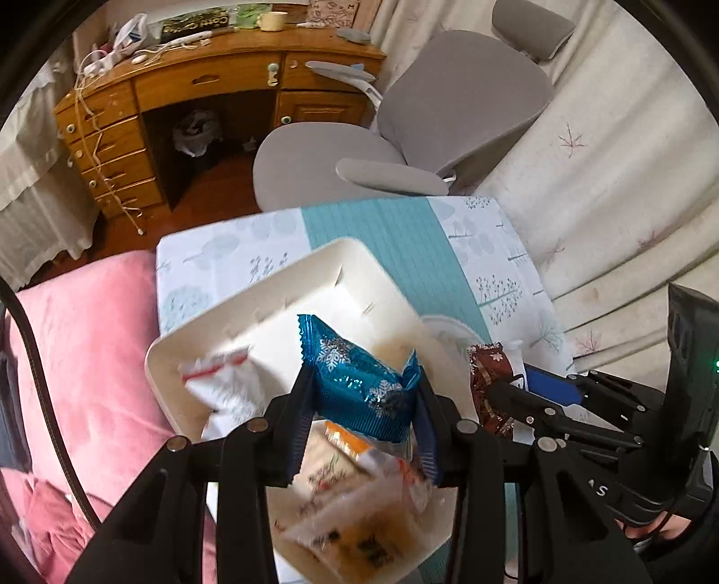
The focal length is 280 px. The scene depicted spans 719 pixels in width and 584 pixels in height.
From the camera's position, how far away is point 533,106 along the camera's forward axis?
349mm

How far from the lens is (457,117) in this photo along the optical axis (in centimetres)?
50.3

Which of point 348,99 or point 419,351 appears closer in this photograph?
point 419,351

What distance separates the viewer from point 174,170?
3.118 ft

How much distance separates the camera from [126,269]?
15.28 inches

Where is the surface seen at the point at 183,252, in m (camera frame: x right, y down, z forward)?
(-0.233, -0.069, 0.311)

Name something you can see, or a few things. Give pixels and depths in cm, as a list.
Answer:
- grey office chair [360,152]: 75.9 cm
- white storage box [270,287]: 26.0 cm
- shiny blue snack packet [355,381]: 10.4 cm
- wooden desk [202,94]: 58.1 cm

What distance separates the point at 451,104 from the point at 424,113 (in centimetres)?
9.0

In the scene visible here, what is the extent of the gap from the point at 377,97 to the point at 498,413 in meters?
0.946

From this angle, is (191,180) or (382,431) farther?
(191,180)

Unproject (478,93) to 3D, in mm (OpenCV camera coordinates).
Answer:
(274, -480, 448)

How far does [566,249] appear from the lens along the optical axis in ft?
1.391

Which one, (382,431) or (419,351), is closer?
(382,431)

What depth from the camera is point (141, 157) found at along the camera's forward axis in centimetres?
67.2

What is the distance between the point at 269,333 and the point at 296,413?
0.239 meters

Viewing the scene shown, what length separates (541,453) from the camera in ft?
0.184

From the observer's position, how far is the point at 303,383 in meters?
0.098

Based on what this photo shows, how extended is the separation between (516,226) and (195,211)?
48.68 inches
